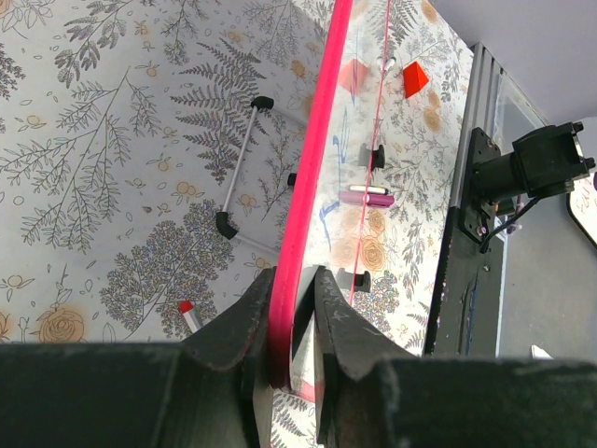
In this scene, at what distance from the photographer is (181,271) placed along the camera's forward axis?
0.327 meters

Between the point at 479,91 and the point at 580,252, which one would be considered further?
the point at 580,252

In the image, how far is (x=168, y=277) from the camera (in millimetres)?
320

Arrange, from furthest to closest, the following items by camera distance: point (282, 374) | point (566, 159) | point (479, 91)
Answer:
point (479, 91)
point (566, 159)
point (282, 374)

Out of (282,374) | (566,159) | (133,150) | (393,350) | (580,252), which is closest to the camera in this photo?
(393,350)

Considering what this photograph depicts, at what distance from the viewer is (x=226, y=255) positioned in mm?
353

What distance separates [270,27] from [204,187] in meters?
0.217

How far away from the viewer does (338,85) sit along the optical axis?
130 mm

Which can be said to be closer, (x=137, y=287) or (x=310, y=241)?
(x=310, y=241)

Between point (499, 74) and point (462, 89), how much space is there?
0.517ft

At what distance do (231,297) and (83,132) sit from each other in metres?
0.177

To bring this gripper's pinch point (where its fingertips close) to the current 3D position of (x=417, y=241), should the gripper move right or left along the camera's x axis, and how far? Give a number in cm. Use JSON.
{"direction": "right", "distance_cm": 15.3}

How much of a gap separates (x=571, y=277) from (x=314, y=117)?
2.649ft

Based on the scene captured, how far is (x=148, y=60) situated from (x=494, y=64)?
0.675 metres

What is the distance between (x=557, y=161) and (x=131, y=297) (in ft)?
1.664

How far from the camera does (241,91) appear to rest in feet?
1.331

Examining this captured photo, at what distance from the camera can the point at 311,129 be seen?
11.9cm

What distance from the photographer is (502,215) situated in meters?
0.623

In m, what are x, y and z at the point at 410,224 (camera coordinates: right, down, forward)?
(0.142, 0.001, 0.509)

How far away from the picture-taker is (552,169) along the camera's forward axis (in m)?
0.501

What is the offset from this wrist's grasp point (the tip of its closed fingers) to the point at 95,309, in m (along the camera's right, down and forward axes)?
(-0.143, 0.041, 0.135)

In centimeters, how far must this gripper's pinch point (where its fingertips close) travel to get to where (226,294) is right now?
20.7

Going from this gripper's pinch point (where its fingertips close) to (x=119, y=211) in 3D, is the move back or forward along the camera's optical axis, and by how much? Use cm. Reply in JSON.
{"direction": "forward", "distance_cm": 16.1}

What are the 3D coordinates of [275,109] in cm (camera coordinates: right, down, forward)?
(-2.4, -12.1, 42.7)

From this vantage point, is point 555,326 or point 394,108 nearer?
point 394,108

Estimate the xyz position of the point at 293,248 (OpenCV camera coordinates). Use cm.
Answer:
(-0.1, 0.6, 10.3)

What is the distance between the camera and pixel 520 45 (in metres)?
0.741
